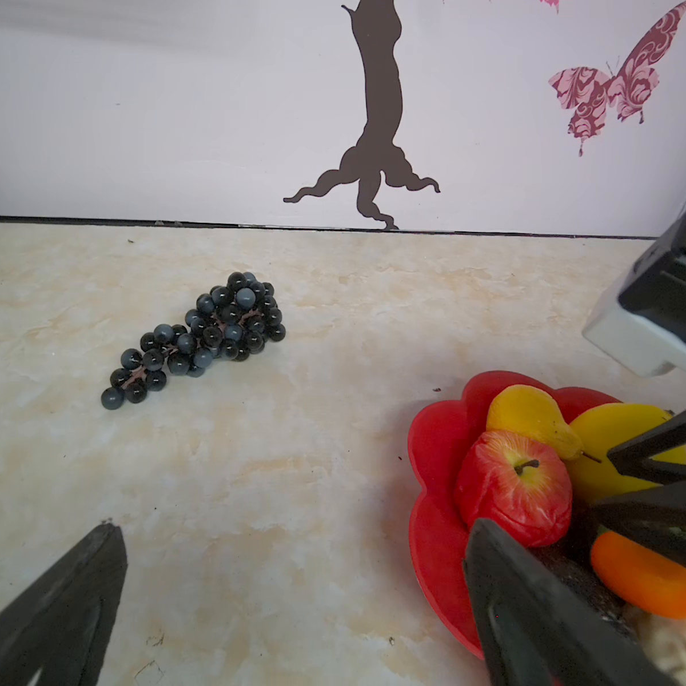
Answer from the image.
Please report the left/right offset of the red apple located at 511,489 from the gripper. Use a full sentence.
Lining my fingers up with the red apple located at 511,489 takes a sideways move of 14.0 centimeters to the right.
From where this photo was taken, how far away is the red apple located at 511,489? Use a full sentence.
From the lens, the red apple located at 511,489 is about 24.3 centimeters away.
